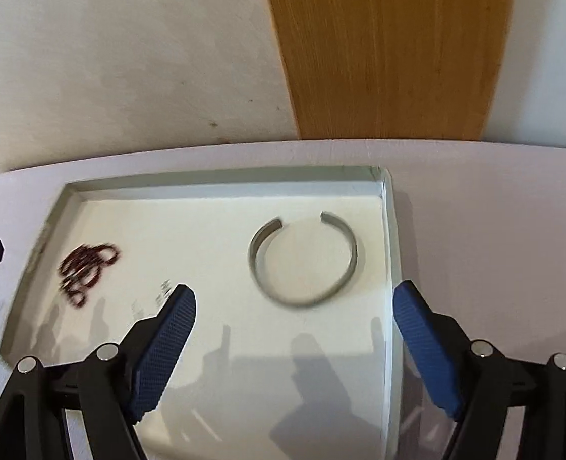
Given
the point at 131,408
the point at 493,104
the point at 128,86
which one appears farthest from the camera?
the point at 128,86

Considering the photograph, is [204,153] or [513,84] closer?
[513,84]

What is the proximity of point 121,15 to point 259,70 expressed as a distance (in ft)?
0.447

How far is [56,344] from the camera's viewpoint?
201 millimetres

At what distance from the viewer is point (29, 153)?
1.265 ft

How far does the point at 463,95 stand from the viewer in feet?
0.637

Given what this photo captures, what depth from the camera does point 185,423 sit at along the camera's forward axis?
0.157 m

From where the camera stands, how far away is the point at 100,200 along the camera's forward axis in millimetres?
281

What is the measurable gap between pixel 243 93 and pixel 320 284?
0.176 metres

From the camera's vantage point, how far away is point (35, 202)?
0.319m

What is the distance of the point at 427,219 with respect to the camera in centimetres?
19.8

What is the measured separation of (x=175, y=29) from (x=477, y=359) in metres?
0.278

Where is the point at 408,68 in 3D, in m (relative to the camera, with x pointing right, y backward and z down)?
(0.090, -0.189, -0.115)

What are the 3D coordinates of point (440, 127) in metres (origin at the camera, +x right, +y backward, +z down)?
(0.131, -0.226, -0.084)

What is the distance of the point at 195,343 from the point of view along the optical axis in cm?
18.5

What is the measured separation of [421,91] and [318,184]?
108mm

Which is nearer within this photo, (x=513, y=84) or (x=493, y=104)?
(x=513, y=84)

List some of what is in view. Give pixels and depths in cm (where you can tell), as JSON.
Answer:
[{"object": "white shallow tray", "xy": [215, 181], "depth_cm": 23.9}, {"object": "dark red bead necklace", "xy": [87, 261]}, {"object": "orange wooden panel", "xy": [397, 4], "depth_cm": 14.9}, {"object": "grey open cuff bracelet", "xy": [303, 256]}]
